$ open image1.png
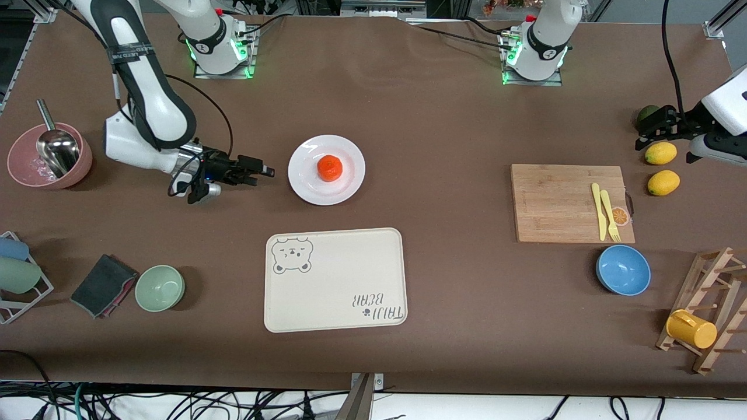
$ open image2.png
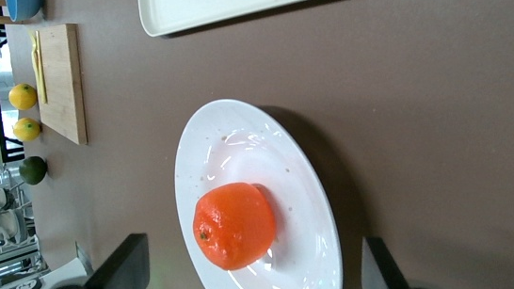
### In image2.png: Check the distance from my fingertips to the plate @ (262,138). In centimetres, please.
15.8

